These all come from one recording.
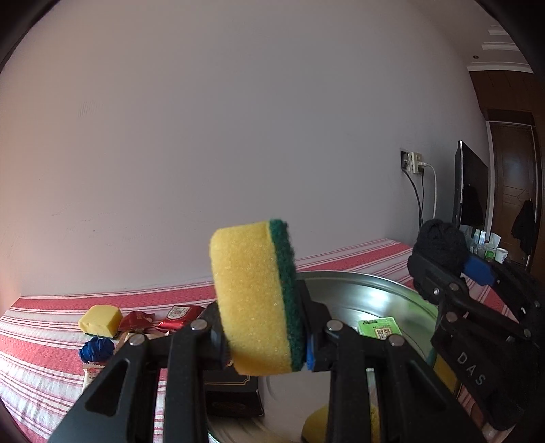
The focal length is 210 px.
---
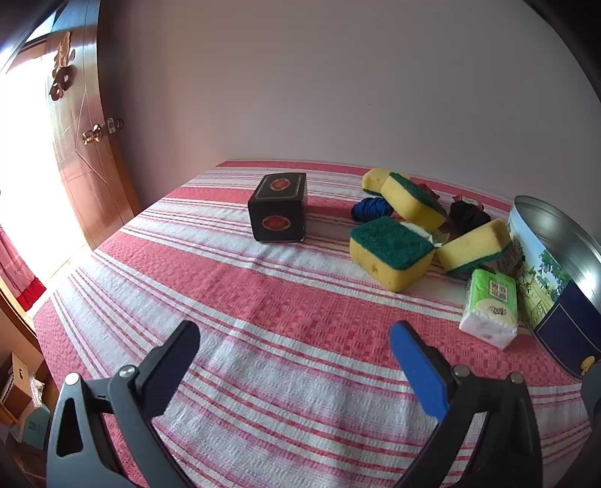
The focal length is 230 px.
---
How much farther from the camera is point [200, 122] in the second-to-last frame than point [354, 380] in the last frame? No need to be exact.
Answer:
0.24 m
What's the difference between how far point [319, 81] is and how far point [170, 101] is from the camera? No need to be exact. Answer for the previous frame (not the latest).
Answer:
approximately 0.12 m
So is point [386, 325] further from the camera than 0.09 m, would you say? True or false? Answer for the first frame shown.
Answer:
true
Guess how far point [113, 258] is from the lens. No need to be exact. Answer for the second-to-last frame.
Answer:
approximately 0.35 m
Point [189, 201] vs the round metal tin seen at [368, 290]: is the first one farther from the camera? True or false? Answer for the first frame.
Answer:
true
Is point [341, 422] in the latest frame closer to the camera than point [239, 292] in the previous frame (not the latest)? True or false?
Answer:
false
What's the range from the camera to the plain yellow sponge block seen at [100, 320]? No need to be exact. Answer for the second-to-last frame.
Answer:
approximately 0.22 m
